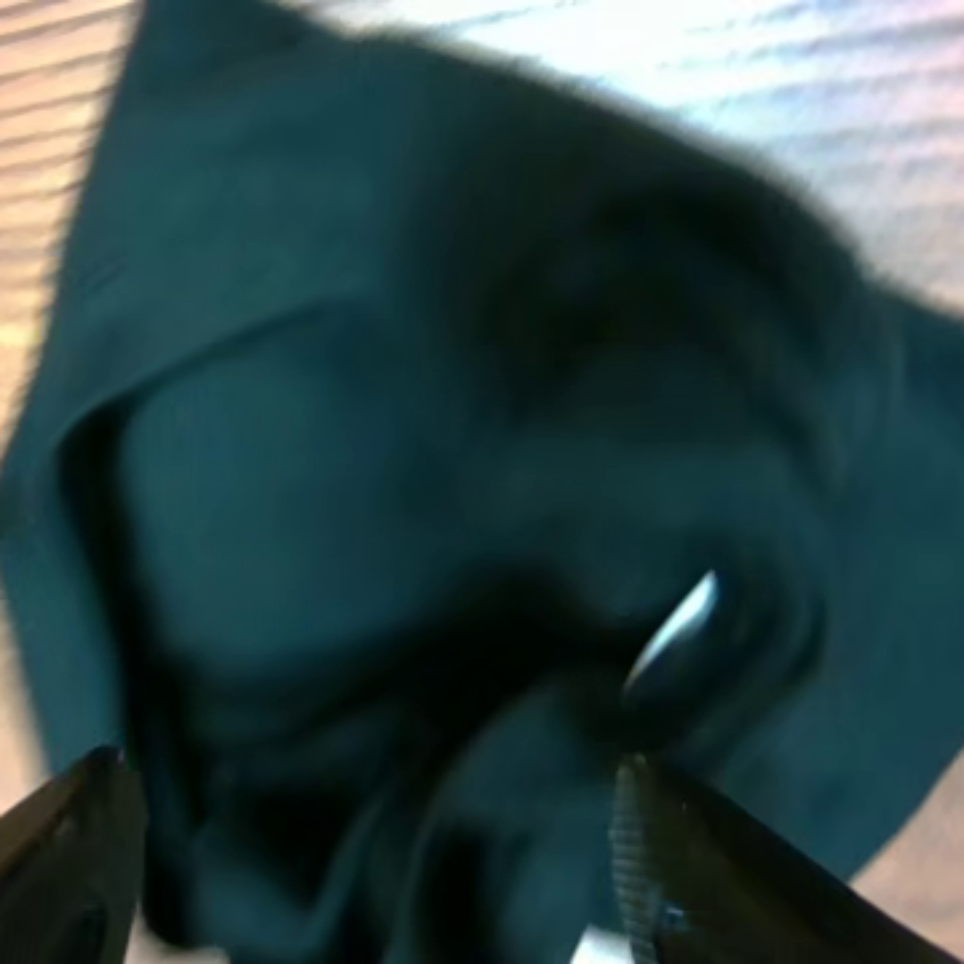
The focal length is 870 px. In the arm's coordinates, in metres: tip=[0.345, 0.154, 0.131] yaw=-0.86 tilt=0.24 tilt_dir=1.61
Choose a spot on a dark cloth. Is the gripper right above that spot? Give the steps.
Dark cloth: pixel (480, 373)
Spot straight below the gripper: (476, 472)
Offset right in the image ≈ 0.000 m
Offset up in the image ≈ 0.025 m
Image right, in the arm's axes = (cos(yaw), sin(yaw)) = (cos(-0.86), sin(-0.86)) = (0.652, -0.758)
Image up, in the arm's axes = (-sin(yaw), cos(yaw)) = (0.758, 0.652)
Move = offset right × image right + offset up × image up = 0.000 × (0.652, -0.758) + 0.025 × (0.758, 0.652) = (0.019, 0.016) m
New position = tip + move = (0.345, 0.154) + (0.019, 0.016) = (0.364, 0.170) m
Length of the move = √(0.019² + 0.016²) = 0.025 m
Lined up (within 0.02 m)? 0.025 ≥ 0.02, so no
